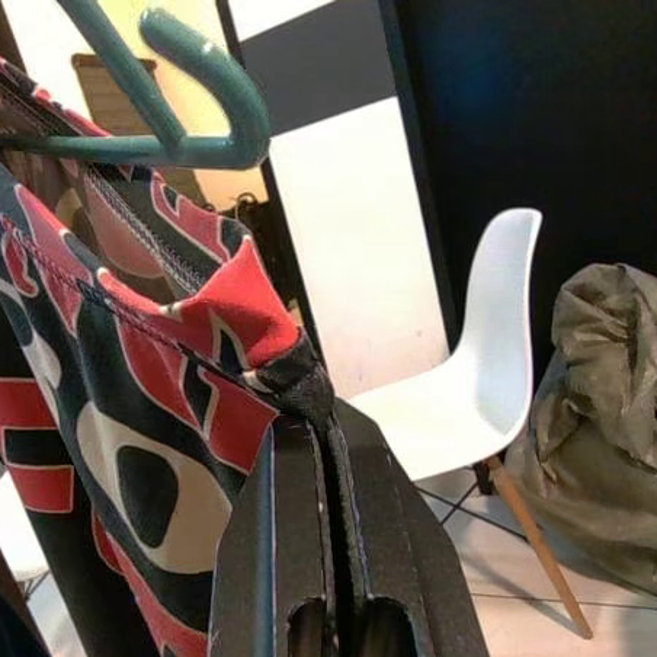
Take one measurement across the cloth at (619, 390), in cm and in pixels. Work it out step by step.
Physical span: about 57.0 cm
Edges: (619, 265), (619, 577)
Span in the image = 577 - 265 = 312 px
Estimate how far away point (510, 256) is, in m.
0.97
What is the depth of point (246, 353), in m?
0.09
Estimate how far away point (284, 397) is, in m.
0.09
